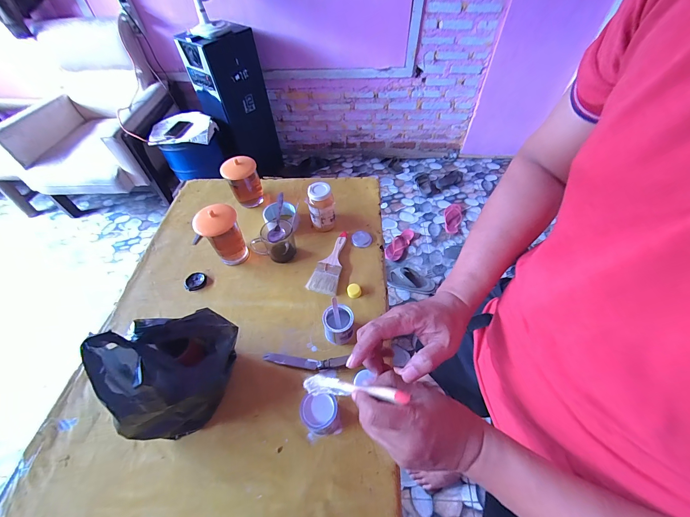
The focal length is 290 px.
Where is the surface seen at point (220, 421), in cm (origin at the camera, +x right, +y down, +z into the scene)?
(-20.7, 27.2, 48.7)

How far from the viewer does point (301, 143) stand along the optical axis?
7.025 feet

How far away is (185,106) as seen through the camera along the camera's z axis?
1818mm

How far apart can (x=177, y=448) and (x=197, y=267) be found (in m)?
0.37

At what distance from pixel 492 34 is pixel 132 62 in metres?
2.02

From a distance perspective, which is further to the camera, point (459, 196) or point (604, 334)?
point (459, 196)

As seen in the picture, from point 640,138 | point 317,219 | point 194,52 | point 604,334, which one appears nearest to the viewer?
point 640,138

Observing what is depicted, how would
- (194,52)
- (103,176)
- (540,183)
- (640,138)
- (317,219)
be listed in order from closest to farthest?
(640,138) < (540,183) < (317,219) < (194,52) < (103,176)

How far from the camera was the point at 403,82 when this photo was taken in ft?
5.87

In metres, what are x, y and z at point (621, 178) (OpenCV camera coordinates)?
(0.190, -0.055, 0.201)

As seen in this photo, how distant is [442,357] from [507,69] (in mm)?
1995

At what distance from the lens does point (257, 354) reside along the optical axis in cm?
55.3

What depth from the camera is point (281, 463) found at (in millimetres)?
448

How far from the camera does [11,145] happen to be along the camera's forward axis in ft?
4.84

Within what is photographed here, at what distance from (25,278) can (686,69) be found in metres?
2.56

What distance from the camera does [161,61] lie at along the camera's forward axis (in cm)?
172.1

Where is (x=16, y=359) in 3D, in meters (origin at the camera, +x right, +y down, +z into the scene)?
(-1.632, 0.504, 1.449)

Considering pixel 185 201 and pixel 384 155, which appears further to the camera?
pixel 384 155

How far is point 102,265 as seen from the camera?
1708mm

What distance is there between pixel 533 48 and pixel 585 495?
81.61 inches

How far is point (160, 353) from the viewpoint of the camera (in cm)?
36.8

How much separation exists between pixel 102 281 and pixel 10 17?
4.603 ft

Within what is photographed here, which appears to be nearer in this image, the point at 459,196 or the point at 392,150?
the point at 459,196
